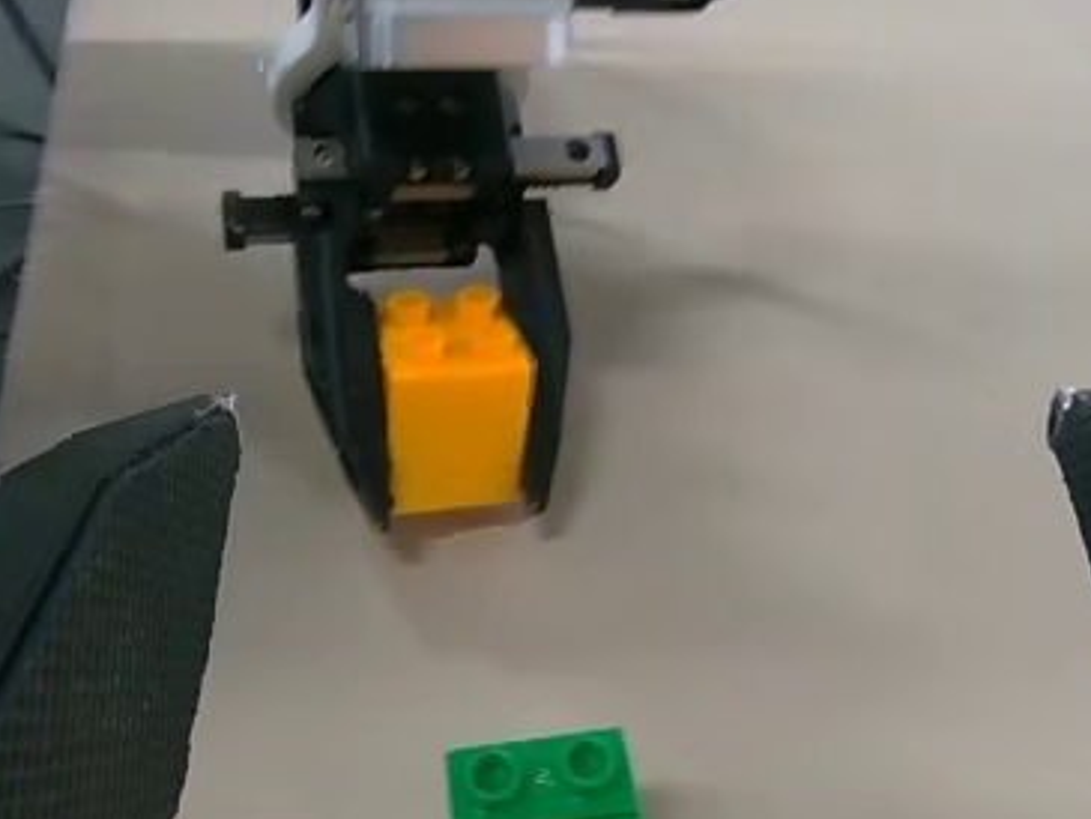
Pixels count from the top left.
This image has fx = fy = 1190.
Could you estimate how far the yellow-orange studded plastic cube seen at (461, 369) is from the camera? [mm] 243 millimeters
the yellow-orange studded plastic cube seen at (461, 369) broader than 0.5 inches Yep
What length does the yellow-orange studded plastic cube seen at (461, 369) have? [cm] 4.6 centimeters
